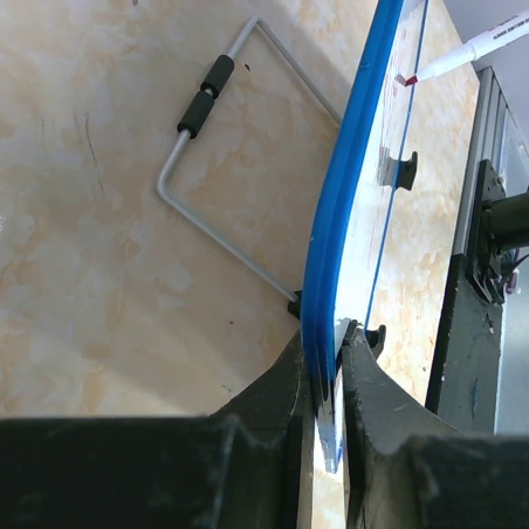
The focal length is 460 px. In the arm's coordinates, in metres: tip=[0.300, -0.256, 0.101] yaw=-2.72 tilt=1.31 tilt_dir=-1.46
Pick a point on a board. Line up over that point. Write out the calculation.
Board: pixel (373, 102)
Spot straight below the gripper: (176, 363)
Error right in the picture ~ -0.048 m (as if seen from straight overhead; perspective puts the point's pixel right of the landing spot)
Error up in the picture ~ 0.035 m
Picture right, in the arm's axes = (cos(yaw), sin(yaw)) = (cos(-2.72), sin(-2.72)) = (-0.912, -0.409)
Picture up, in the arm's axes = (-sin(yaw), cos(yaw)) = (0.409, -0.912)
Move = error right * picture right + error up * picture up = -0.048 * (-0.912, -0.409) + 0.035 * (0.409, -0.912) = (0.058, -0.012) m
New position = tip + move = (0.300, -0.256) + (0.058, -0.012) = (0.358, -0.268) m
Distance to move = sqrt(0.058**2 + (-0.012)**2) = 0.059 m
Lined up to begin with (within 0.02 m)? 0.059 >= 0.02, so no
